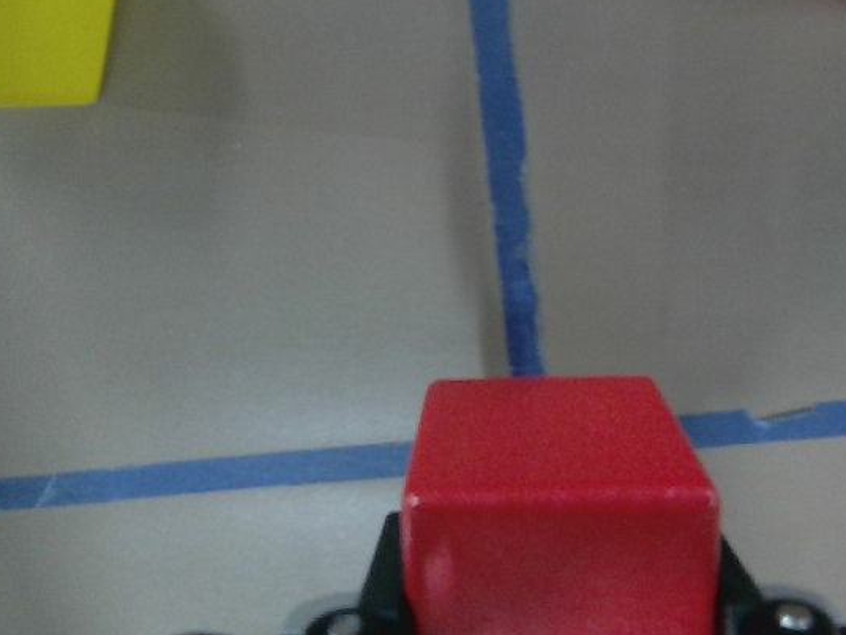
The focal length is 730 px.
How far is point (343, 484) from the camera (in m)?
0.21
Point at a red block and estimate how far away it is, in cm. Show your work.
Pixel: (559, 529)
Edges: (403, 521), (717, 521)
Span in the image = 717 - 403 = 314 px
True span ≈ 4.9 cm
Depth = focal length × true span / span in the image = 730 × 4.9 / 314 = 11.4 cm
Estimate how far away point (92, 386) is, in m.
0.21
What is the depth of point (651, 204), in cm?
18.6
